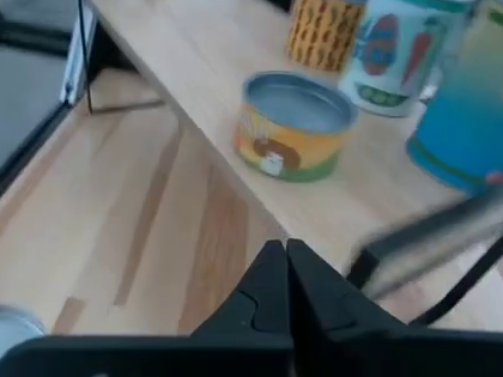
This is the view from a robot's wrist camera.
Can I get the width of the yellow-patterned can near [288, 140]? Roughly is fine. 54 mm
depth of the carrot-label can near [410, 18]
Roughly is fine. Estimated at 244 mm.
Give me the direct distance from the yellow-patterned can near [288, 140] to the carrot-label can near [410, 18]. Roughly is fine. About 129 mm, straight-line.
